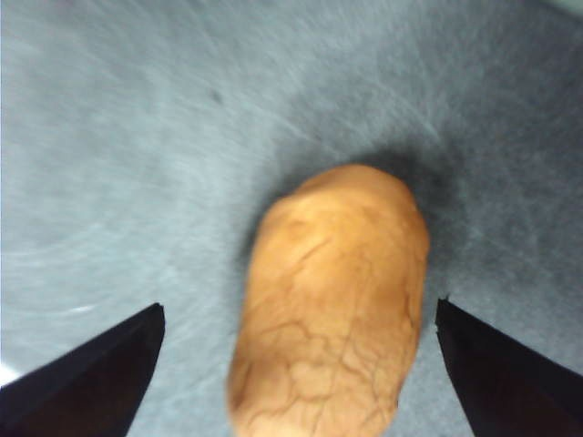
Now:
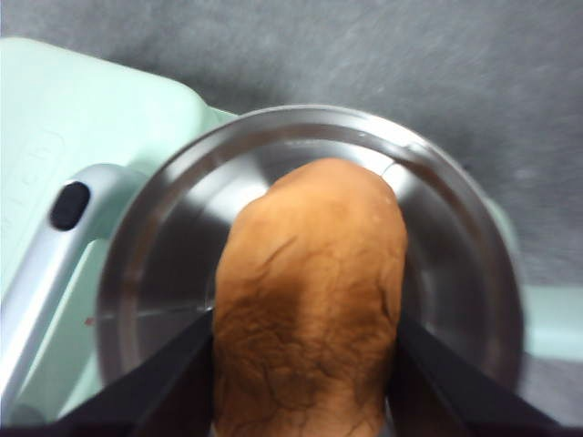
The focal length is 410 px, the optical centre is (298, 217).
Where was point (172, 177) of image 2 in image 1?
moved
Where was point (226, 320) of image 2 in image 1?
on the gripper
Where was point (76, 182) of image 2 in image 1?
out of view
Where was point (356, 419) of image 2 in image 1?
moved
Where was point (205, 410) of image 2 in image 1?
on the gripper
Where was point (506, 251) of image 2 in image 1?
moved
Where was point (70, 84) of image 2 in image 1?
out of view
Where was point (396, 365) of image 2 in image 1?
on the gripper
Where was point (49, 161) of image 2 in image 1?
out of view
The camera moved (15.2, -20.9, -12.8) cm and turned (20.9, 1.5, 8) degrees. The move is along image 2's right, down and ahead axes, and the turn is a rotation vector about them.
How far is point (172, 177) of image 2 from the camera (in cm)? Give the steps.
Match in image 1: it moved, so can't triangulate
Depth by eye ≈ 15.5 cm
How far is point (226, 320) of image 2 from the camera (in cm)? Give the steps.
Match in image 1: it moves with the camera, so can't triangulate
Depth by eye ≈ 9.9 cm
